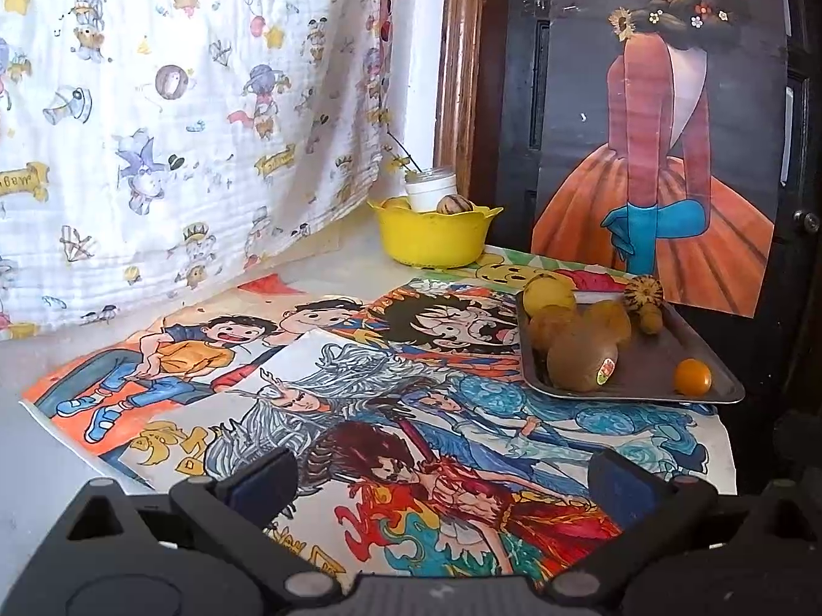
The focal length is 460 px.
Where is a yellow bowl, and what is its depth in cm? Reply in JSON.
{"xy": [416, 238], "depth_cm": 67.7}
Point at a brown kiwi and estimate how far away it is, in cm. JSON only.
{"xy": [584, 354], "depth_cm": 34.1}
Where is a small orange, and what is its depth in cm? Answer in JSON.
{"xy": [692, 377], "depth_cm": 34.7}
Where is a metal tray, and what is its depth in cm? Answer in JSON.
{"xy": [648, 360], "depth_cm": 43.4}
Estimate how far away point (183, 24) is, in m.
0.290
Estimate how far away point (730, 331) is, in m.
0.977
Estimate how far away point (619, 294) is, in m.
0.591
